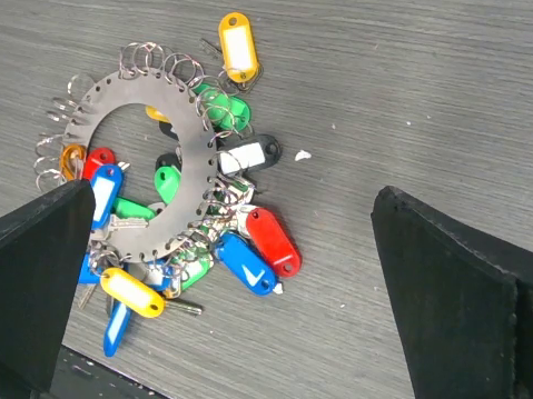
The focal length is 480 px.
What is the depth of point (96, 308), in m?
0.36
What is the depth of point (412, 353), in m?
0.12
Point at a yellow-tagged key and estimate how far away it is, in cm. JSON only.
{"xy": [122, 287], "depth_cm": 32.9}
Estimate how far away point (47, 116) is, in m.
0.38
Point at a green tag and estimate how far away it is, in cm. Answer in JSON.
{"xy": [126, 209], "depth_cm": 34.7}
